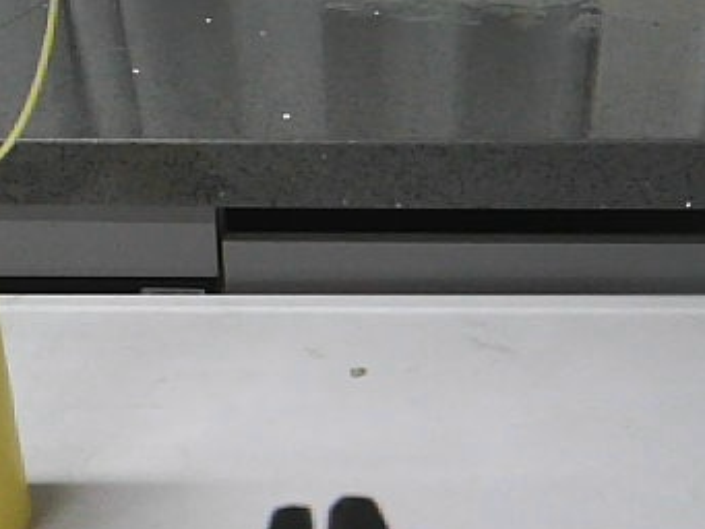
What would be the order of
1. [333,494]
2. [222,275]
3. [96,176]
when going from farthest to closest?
[222,275], [96,176], [333,494]

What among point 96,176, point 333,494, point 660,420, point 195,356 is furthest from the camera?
point 96,176

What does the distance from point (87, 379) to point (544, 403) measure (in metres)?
0.228

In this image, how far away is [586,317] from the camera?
0.574m

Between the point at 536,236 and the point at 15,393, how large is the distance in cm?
30.3

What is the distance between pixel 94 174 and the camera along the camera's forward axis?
568mm

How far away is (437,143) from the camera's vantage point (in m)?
0.559

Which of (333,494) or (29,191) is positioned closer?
(333,494)

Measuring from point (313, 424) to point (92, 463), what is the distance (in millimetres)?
102

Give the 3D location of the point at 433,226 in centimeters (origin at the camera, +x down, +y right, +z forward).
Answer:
(-2.3, 4.8, 60.6)

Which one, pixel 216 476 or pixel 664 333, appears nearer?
pixel 216 476

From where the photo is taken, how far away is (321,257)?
604 mm

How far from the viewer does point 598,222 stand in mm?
604

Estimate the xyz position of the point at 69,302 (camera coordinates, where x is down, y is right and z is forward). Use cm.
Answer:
(2.2, -16.6, 59.1)

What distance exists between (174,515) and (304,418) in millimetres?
89

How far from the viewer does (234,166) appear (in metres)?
0.565

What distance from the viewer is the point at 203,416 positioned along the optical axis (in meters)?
0.480

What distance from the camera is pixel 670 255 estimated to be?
0.601m

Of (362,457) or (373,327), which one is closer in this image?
(362,457)

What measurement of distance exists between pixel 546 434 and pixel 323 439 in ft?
0.334

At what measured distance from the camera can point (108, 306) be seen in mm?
588

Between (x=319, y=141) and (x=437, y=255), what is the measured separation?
0.329ft

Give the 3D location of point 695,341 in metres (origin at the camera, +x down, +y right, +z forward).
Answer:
(0.041, 0.182, 0.548)
